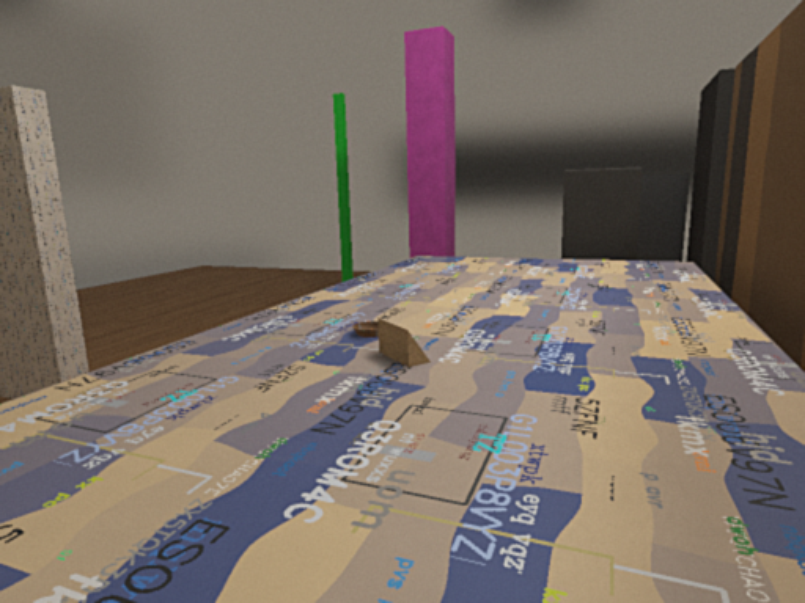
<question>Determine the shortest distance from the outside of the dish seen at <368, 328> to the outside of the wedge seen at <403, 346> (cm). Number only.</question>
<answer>6.0</answer>
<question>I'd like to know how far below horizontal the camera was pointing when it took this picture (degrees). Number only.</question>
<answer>12</answer>
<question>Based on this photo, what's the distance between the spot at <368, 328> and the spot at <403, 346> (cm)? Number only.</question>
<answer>17.5</answer>
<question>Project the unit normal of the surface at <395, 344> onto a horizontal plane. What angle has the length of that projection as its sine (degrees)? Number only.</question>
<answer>90</answer>
